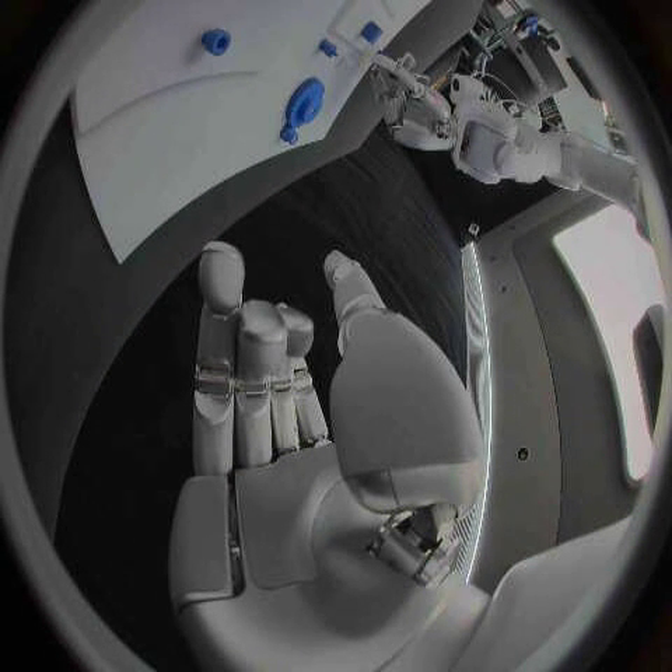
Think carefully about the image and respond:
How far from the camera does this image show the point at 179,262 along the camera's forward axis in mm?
211

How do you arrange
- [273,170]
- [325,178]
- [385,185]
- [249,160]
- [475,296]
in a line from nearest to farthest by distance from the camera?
[249,160] < [273,170] < [325,178] < [385,185] < [475,296]

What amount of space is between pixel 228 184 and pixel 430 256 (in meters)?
1.766

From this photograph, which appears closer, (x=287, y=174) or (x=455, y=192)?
(x=287, y=174)

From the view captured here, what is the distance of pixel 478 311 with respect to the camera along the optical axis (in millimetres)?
1736

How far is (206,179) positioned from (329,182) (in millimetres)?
981

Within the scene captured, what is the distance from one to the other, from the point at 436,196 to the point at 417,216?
1168 millimetres

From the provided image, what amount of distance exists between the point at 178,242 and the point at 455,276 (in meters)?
2.470

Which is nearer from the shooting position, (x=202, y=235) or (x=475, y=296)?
(x=202, y=235)

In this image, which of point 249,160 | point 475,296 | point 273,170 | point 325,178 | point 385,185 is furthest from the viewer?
point 475,296

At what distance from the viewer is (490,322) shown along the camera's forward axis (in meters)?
1.533

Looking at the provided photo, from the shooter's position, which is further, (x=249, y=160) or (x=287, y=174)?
(x=287, y=174)

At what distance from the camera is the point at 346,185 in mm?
1028

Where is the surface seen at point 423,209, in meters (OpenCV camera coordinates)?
(1.014, -1.100, 1.742)

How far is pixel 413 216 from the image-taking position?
5.012 feet

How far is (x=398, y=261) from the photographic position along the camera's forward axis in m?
1.186

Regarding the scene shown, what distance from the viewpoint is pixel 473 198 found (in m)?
1.934

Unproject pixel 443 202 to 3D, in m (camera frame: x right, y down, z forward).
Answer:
(1.650, -1.561, 2.220)

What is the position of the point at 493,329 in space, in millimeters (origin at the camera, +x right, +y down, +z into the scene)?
(1628, -43, 1471)

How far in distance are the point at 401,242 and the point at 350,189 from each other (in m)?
0.486

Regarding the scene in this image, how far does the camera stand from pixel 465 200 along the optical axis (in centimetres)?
203.0

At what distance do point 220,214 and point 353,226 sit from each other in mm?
873

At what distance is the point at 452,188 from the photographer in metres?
2.017
